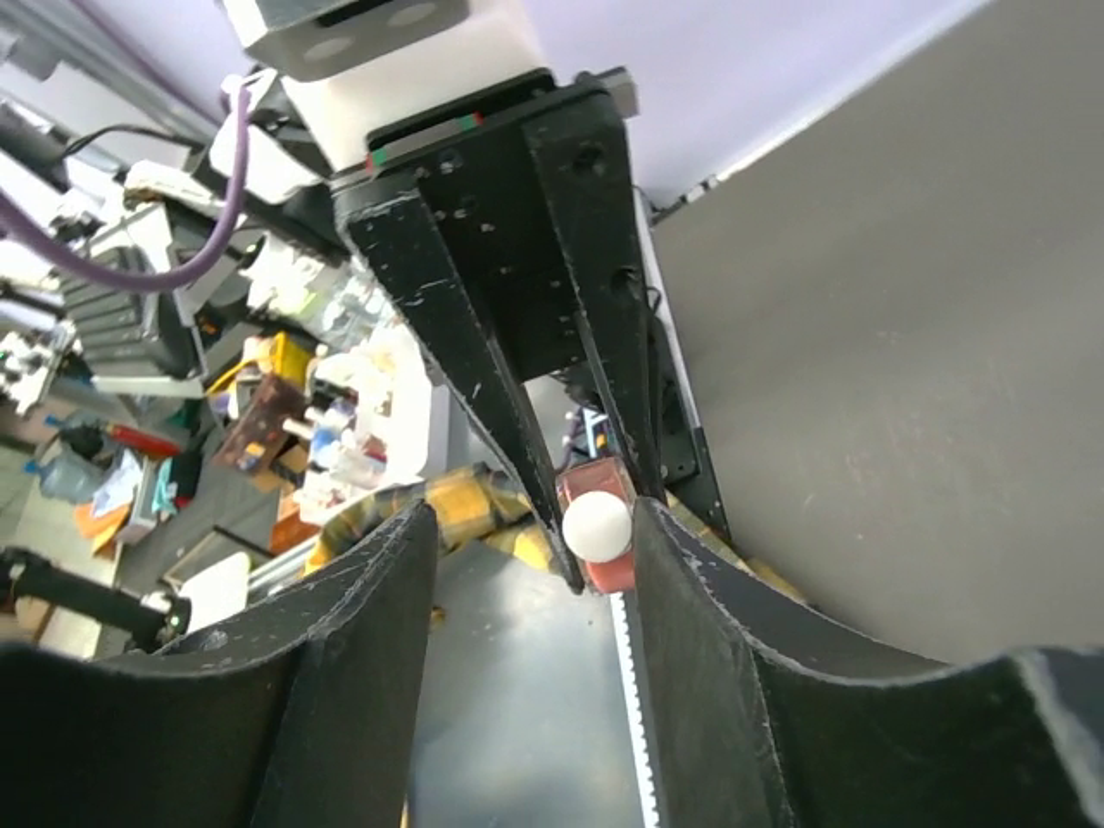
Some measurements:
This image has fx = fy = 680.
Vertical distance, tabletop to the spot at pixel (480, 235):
44.6 cm.
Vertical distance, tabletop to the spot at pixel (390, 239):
47.0 cm.
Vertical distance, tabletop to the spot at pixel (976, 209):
0.0 cm.
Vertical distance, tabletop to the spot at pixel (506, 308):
42.0 cm.
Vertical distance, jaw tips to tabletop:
43.2 cm.
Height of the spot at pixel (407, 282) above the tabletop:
46.0 cm.
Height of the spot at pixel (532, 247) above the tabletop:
43.1 cm.
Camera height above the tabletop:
53.8 cm.
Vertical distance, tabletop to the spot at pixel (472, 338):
43.9 cm.
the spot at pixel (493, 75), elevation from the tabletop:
46.8 cm.
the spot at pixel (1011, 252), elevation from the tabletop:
0.0 cm.
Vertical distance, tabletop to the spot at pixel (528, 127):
46.1 cm.
